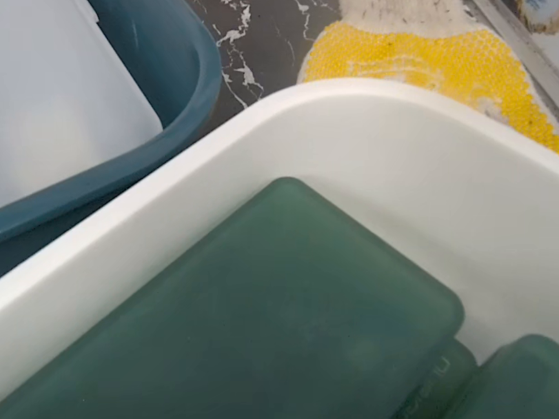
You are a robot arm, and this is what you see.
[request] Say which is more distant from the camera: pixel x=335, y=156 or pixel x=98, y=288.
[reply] pixel x=335, y=156
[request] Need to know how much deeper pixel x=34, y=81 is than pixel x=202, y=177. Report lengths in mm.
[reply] 43 mm
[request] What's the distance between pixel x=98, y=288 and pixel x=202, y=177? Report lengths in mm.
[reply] 41 mm
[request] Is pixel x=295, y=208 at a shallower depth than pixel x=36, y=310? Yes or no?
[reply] no
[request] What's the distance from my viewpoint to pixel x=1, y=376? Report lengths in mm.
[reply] 105 mm
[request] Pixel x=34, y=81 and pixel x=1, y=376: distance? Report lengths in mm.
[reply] 118 mm
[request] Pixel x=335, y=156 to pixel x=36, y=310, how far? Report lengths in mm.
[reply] 102 mm
